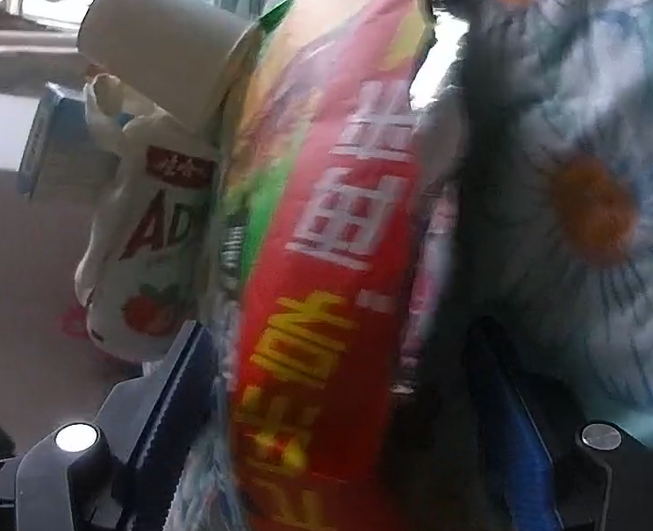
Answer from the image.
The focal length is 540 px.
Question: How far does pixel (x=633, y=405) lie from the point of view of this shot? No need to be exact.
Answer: 8cm

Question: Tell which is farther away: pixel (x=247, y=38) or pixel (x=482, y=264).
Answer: pixel (x=247, y=38)

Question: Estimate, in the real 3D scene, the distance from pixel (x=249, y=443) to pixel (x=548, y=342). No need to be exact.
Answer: 7cm

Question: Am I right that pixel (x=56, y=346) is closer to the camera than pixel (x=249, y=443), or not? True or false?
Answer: false

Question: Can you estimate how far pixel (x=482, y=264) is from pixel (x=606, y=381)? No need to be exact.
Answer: 4cm

